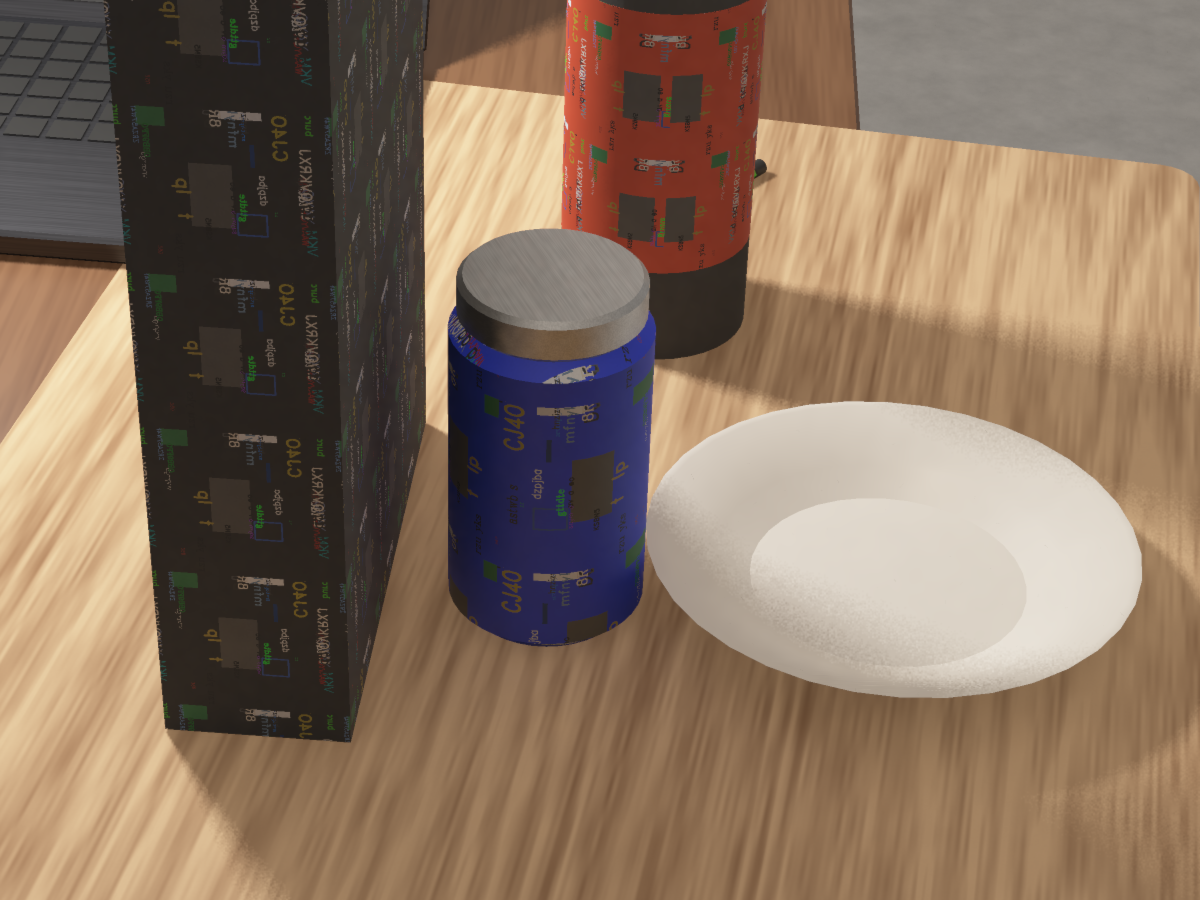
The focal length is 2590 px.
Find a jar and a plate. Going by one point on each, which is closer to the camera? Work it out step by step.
Jar: at (549, 435), depth: about 82.7 cm
Plate: at (894, 549), depth: about 92.9 cm
Depths: 82.7 < 92.9
Closer to the camera: jar
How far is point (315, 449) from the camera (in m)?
0.774
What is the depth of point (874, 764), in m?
0.839
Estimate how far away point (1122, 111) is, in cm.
327.5
